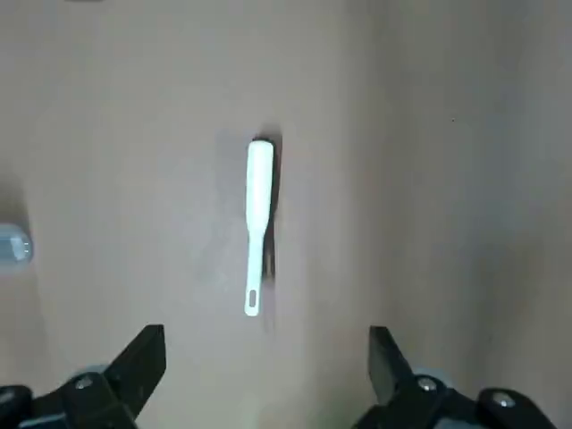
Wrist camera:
* **the brush at (258, 215) distance from viewpoint (cm):** 56.5
* **the spot at pixel (442, 248) distance to camera (cm):** 60.2
* **sensor-to-spot at pixel (174, 236) distance (cm):** 62.8
* **distance the spot at pixel (442, 248) to the spot at pixel (25, 373) (cm):** 84.3
* **dist the spot at pixel (174, 236) to the brush at (258, 215) (cm):** 17.4
